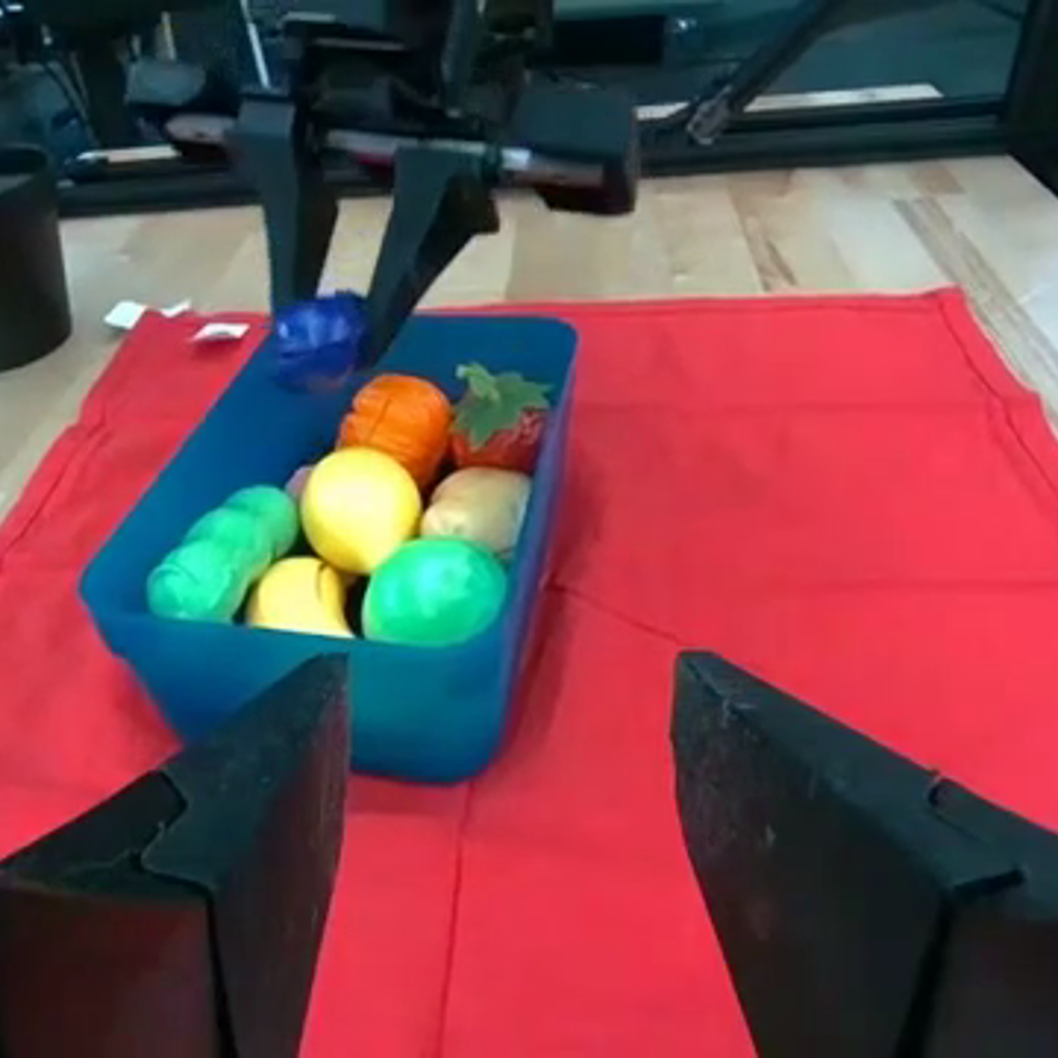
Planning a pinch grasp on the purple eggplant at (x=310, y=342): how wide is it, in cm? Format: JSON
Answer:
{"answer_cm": 3.0}
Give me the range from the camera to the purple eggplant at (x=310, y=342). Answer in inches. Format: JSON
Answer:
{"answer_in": 12.7}
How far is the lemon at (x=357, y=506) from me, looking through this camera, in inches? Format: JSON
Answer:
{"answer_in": 12.9}
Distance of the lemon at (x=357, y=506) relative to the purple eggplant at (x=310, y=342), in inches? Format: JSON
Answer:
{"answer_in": 2.3}
